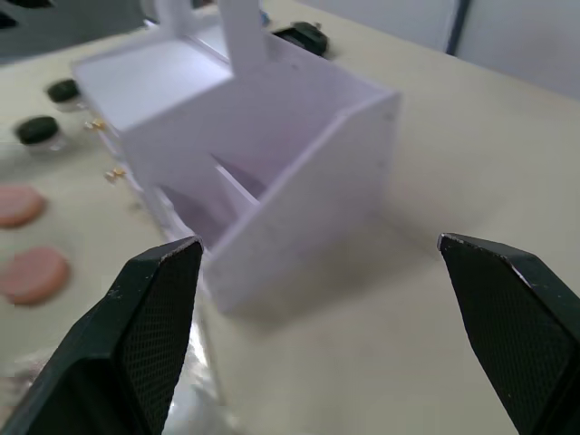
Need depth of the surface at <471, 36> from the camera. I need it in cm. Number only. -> 69.5
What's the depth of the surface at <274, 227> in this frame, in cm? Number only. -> 26.8
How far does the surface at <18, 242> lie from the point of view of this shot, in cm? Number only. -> 36.8
